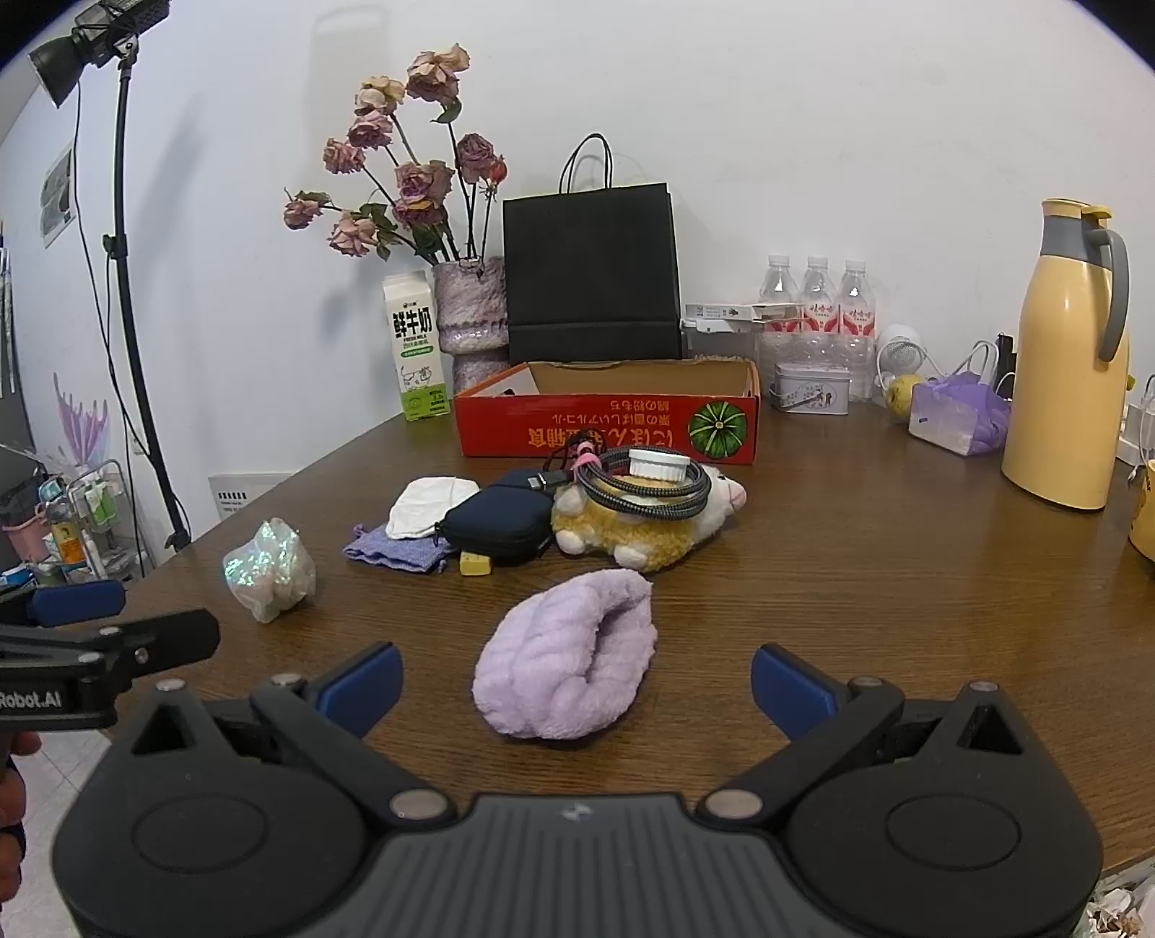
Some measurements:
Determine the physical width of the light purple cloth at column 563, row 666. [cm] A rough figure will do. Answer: 8 centimetres
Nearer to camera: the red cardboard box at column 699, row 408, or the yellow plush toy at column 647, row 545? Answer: The yellow plush toy
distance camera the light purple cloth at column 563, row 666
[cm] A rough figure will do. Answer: 21 centimetres
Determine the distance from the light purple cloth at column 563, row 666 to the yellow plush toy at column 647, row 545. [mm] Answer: 139 millimetres
